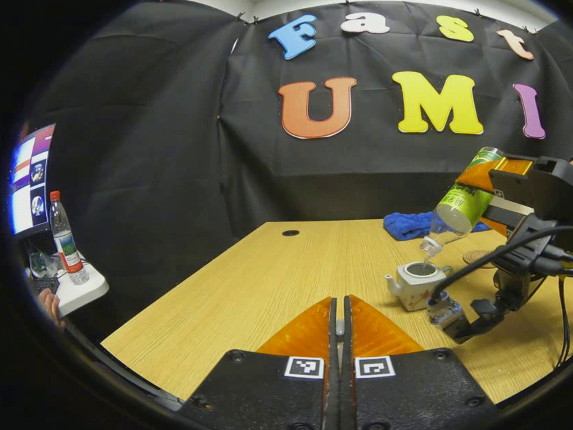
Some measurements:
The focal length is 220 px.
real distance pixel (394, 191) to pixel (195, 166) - 0.726 m.
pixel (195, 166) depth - 0.752 m.
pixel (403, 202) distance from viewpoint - 0.660 m.
